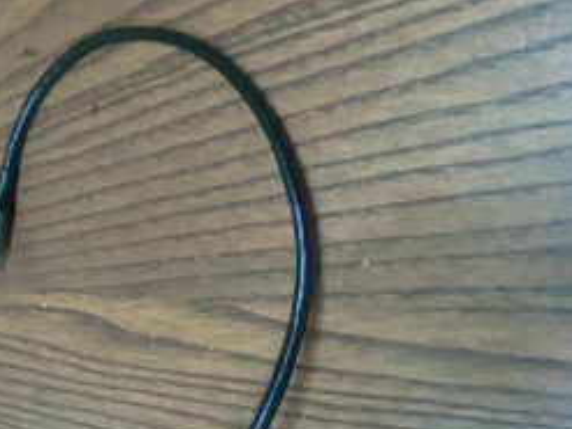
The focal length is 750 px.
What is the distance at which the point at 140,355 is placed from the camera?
256 millimetres

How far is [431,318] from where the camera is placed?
0.199 m

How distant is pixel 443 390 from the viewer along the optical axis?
199 mm

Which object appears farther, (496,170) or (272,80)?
(272,80)

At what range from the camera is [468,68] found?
0.621 ft

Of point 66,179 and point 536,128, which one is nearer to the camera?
point 536,128

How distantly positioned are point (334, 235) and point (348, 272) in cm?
1.1

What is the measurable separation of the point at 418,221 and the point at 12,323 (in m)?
0.174

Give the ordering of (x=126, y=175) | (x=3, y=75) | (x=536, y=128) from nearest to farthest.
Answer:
1. (x=536, y=128)
2. (x=126, y=175)
3. (x=3, y=75)

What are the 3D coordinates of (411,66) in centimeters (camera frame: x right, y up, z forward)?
(3.2, 3.9, 19.7)

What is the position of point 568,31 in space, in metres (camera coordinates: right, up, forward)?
(0.065, 0.042, 0.176)

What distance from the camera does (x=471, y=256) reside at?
0.632ft

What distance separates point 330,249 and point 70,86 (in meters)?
0.117

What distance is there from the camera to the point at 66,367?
10.90 inches

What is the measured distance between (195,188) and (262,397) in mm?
67

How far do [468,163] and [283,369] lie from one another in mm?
79

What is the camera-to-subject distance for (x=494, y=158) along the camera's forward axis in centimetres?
18.7

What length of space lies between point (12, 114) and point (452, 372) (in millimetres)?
188

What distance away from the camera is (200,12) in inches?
9.13

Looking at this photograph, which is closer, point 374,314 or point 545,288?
point 545,288

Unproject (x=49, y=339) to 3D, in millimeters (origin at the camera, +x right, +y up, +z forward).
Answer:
(-89, -47, 281)

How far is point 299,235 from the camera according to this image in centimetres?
21.5

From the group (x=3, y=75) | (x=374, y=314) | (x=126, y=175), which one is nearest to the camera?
(x=374, y=314)
